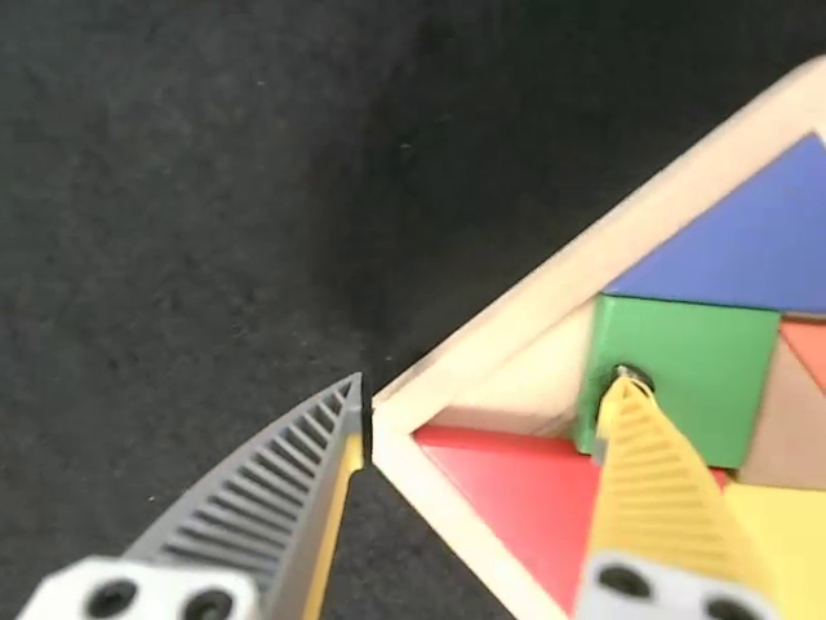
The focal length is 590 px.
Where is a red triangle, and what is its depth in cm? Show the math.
Pixel: (510, 472)
Edges: (488, 527), (574, 450)
Size in pixels = sqrt((574 - 488)**2 + (527 - 450)**2) = 115 px
Actual size ~ 2.6 cm
Distance from the camera = focal length * actual size / size in pixels = 590 * 2.6 / 115 = 13.3 cm
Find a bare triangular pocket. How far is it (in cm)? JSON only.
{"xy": [537, 381], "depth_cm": 12.5}
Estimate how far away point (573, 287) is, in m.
0.115
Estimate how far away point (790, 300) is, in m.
0.112
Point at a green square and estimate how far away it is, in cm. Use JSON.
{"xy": [684, 354], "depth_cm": 11.7}
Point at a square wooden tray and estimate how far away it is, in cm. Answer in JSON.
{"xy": [581, 251], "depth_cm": 11.3}
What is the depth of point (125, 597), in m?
0.072
